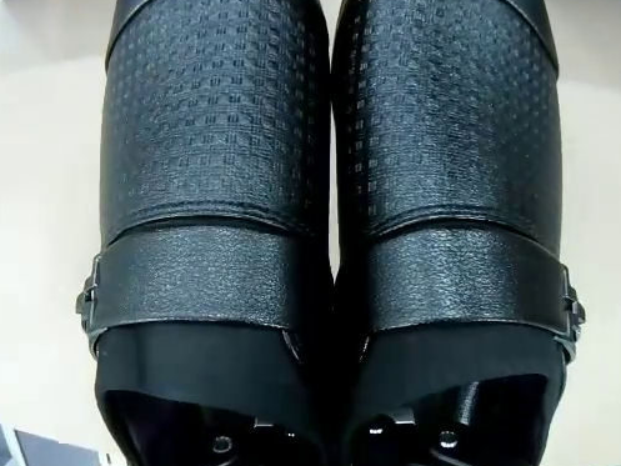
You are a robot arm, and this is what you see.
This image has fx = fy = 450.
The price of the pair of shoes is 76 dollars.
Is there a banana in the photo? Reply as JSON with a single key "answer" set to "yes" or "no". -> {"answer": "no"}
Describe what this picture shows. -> A close view from above of a pair of black shoes with textured uppers and buckled straps, side by side on a pale surface.
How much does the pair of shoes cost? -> 76 dollars
The spot at pixel [524, 241] — depth? Spell it out. -> Ten centimetres.
Which object lies further away from the lens, the point located at [215, 194] or the spot at pixel [594, 169]? -> The spot at pixel [594, 169].
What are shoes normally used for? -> They are worn to cover and protect the feet.
Let me check the distance from the point located at [215, 194] to the spot at pixel [602, 427]. Spell it out. -> Thirty-eight centimetres.
I'm trying to tell which is farther from the camera, the spot at pixel [230, 223] or the spot at pixel [602, 427]. -> The spot at pixel [602, 427].
